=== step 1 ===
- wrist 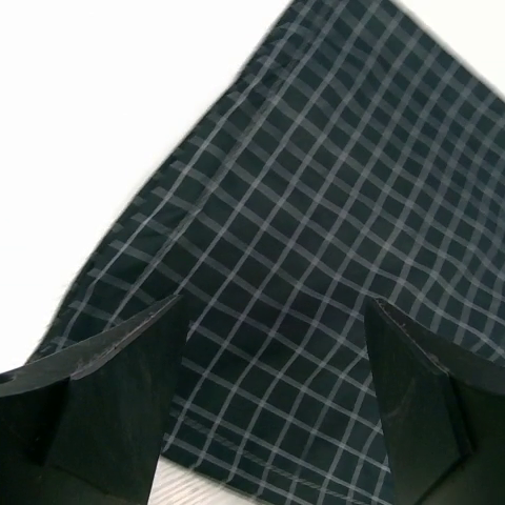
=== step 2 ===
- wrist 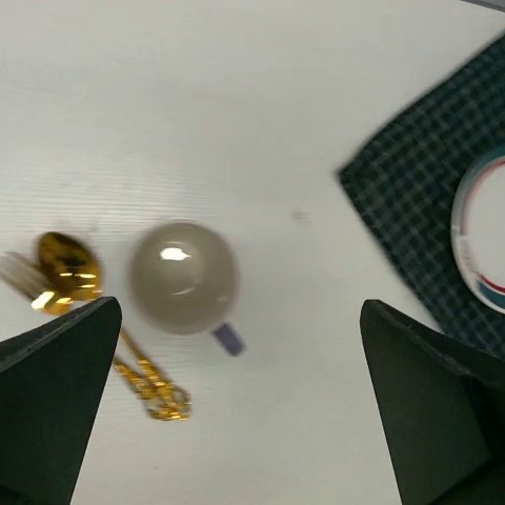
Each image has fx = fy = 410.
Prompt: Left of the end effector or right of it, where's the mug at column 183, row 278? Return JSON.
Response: {"result": "left"}

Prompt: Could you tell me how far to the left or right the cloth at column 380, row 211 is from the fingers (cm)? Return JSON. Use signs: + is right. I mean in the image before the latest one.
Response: {"right_cm": 5.8}

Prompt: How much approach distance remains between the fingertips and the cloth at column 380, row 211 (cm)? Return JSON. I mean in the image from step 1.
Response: {"result_cm": 9.5}

